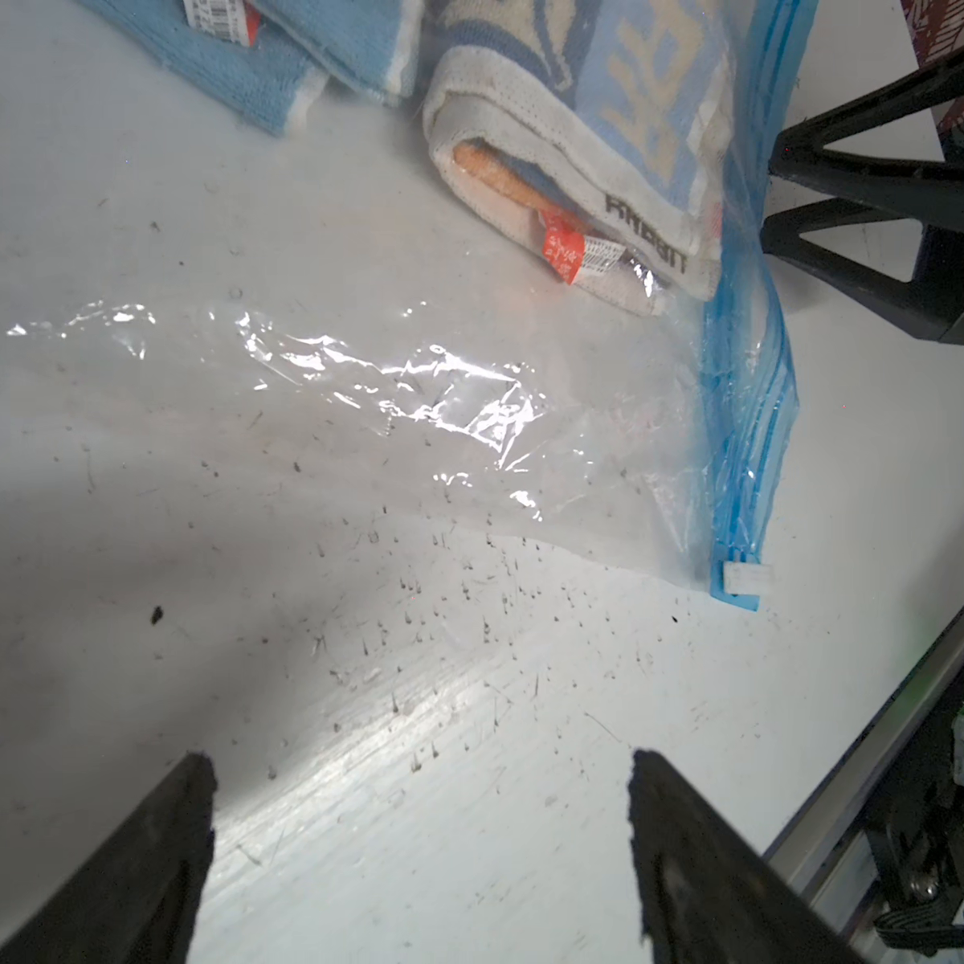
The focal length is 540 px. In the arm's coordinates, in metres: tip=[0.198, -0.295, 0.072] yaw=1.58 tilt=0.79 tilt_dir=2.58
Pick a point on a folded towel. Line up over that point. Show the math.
Folded towel: pixel (569, 149)
Where the gripper would land: (312, 704)
Error right in the picture ≈ 0.067 m
Error up in the picture ≈ 0.157 m
Picture right, in the arm's axes = (cos(yaw), sin(yaw)) = (cos(1.58), sin(1.58)) = (-0.009, 1.000)
Picture up, in the arm's axes = (-sin(yaw), cos(yaw)) = (-1.000, -0.009)
Move = error right × picture right + error up × picture up = 0.067 × (-0.009, 1.000) + 0.157 × (-1.000, -0.009) = (-0.158, 0.066) m
Target = tip + move = (0.198, -0.295) + (-0.158, 0.066) = (0.040, -0.229) m
Length of the move = √((-0.158)² + 0.066²) = 0.171 m
Lined up before moving (within 0.02 m)? 0.171 ≥ 0.02, so no
